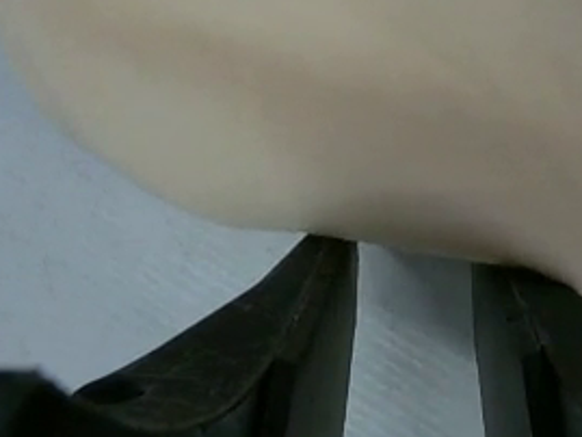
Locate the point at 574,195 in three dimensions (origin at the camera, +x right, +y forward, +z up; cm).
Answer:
(4.5, 13.1, 0.3)

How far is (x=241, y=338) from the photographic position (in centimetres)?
9.5

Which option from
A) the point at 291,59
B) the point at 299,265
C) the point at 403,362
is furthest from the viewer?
the point at 403,362

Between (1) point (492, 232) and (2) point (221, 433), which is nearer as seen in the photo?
(2) point (221, 433)

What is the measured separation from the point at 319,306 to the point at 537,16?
0.06 metres

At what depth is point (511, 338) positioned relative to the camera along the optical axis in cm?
9.3

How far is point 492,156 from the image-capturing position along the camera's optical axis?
0.13 m

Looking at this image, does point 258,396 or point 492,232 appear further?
point 492,232

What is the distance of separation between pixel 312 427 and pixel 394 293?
68 mm

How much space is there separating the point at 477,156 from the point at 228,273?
0.06m

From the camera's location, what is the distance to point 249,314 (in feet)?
0.33

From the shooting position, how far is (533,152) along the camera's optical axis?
0.13m

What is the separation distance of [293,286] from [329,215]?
0.116 feet

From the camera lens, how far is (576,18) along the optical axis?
121 millimetres

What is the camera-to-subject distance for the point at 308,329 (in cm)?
9.6

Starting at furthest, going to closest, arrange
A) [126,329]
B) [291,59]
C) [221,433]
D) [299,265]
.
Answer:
[126,329]
[291,59]
[299,265]
[221,433]

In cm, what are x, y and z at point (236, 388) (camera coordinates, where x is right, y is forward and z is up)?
(-0.5, 8.0, -1.5)

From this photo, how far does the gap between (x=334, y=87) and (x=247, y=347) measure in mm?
60

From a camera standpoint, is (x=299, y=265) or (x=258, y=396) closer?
(x=258, y=396)

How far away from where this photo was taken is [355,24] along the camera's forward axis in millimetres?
136

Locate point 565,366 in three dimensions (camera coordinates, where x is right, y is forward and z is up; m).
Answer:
(0.026, 0.081, -0.014)

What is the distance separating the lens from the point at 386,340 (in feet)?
0.55

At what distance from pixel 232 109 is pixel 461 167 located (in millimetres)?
40
